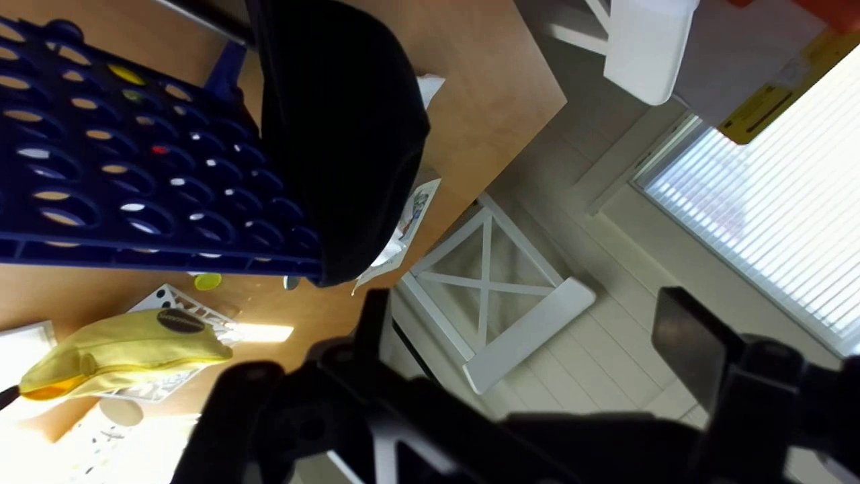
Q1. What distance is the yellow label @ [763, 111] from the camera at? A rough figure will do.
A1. 127 cm

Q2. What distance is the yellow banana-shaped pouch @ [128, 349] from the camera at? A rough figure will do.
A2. 55 cm

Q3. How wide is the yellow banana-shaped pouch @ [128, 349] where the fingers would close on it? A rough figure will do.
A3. 9 cm

